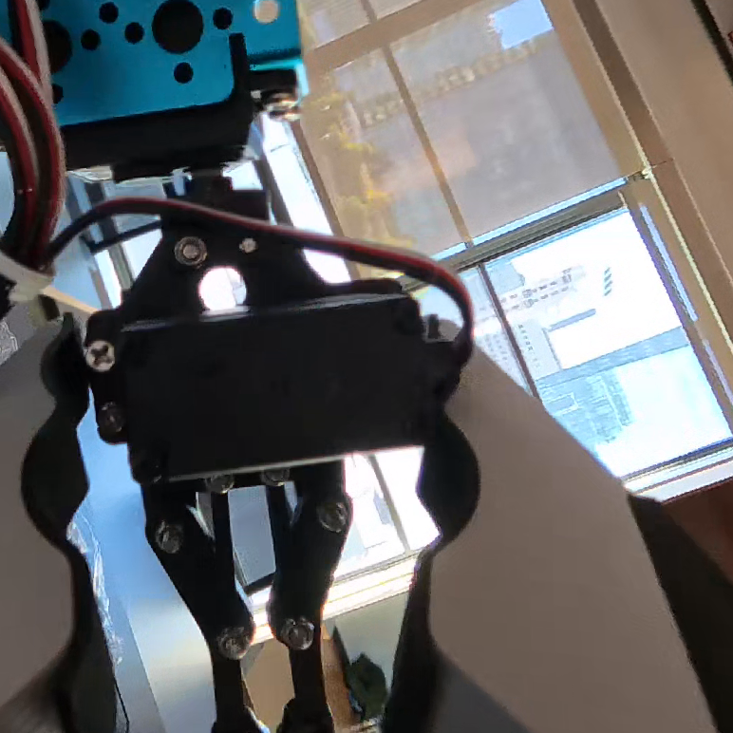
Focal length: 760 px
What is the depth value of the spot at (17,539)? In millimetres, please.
Approximately 79mm.

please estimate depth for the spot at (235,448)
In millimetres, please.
110mm or so.

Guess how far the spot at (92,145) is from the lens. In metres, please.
I'd say 0.121m.

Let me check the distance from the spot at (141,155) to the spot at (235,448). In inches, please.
Roughly 2.0in.

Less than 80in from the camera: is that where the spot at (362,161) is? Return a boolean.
false

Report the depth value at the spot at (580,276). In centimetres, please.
The camera is 364.9cm from the spot at (580,276).

